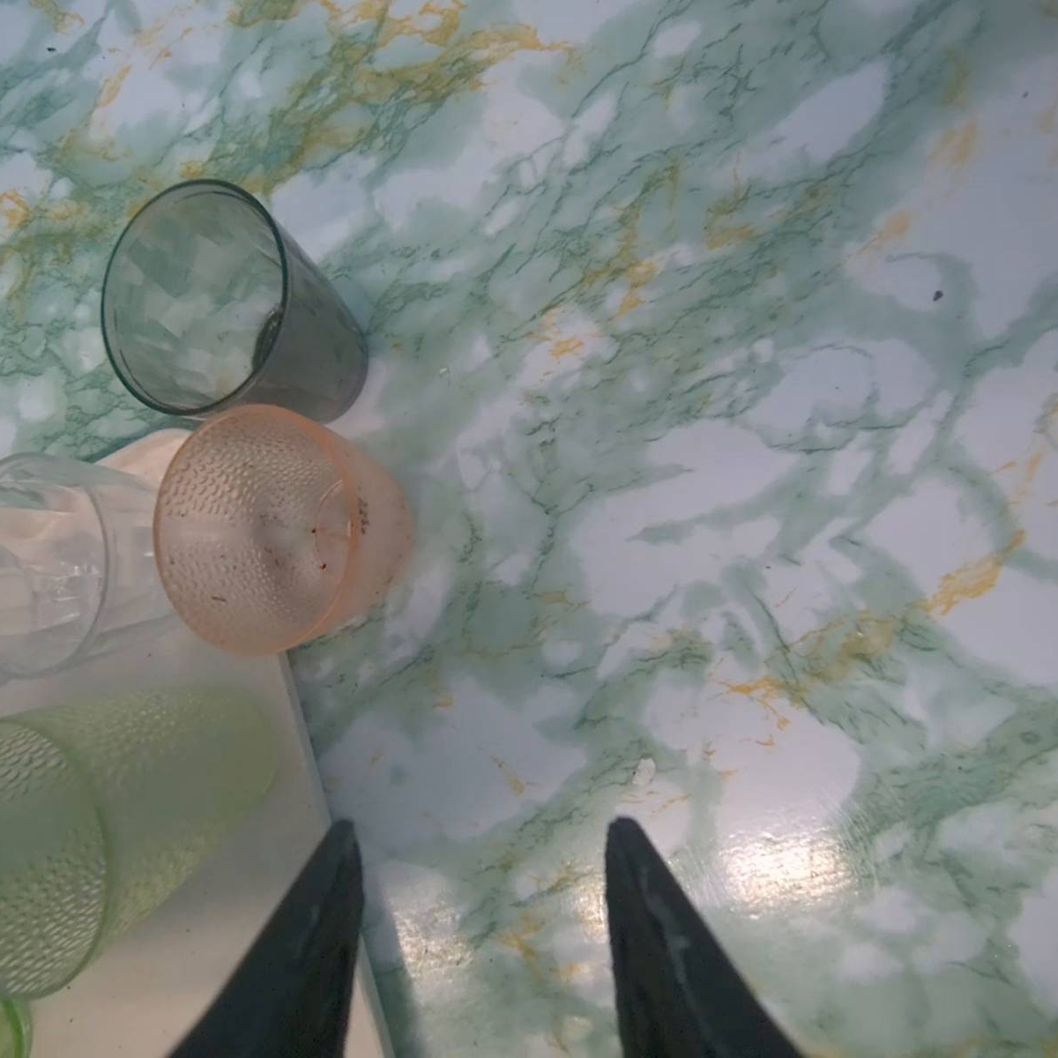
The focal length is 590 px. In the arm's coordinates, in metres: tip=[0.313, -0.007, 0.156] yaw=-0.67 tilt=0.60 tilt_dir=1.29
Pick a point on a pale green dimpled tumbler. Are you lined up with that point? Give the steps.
Pale green dimpled tumbler: pixel (83, 802)
Going straight down, the gripper lands at: (563, 677)
Offset right in the picture ≈ -0.128 m
Offset up in the picture ≈ -0.021 m
Picture right, in the arm's axes = (cos(yaw), sin(yaw)) = (cos(-0.67), sin(-0.67)) = (0.784, -0.621)
Picture up, in the arm's axes = (-sin(yaw), cos(yaw)) = (0.621, 0.784)
Move = offset right · picture right + offset up · picture up = -0.128 · (0.784, -0.621) + (-0.021) · (0.621, 0.784) = (-0.113, 0.063) m
Target = tip + move = (0.313, -0.007) + (-0.113, 0.063) = (0.200, 0.056) m
Length of the move = √((-0.113)² + 0.063²) = 0.129 m
Lined up (within 0.02 m)? 0.129 ≥ 0.02, so no
